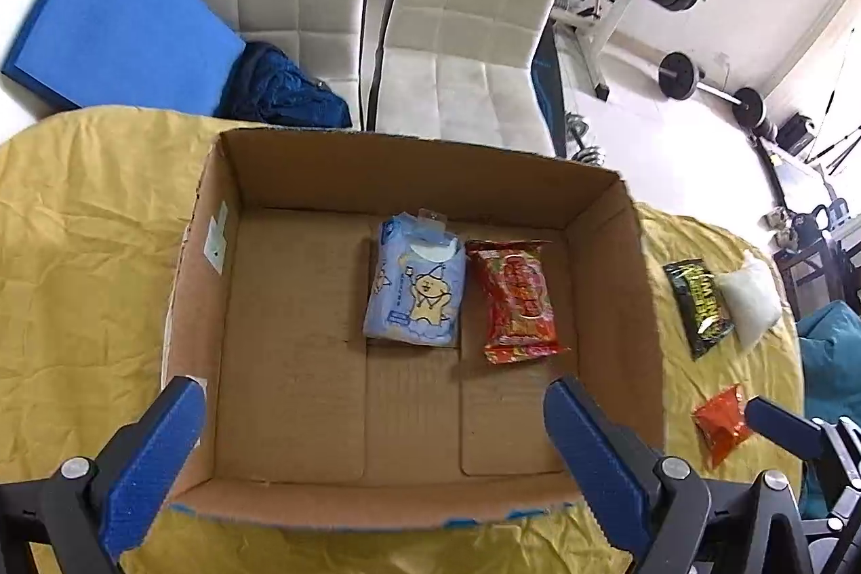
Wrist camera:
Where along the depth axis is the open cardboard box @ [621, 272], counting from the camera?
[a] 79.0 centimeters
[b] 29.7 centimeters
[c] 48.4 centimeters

[b]

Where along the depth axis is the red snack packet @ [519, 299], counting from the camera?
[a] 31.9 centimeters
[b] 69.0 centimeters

[a]

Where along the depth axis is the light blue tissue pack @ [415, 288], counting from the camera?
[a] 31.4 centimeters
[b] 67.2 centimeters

[a]

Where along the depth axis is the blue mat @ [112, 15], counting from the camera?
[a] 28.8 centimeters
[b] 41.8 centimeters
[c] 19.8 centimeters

[b]

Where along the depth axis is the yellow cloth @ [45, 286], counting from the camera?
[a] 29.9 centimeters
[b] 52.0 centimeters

[a]

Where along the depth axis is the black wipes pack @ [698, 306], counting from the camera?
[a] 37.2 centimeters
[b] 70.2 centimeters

[a]

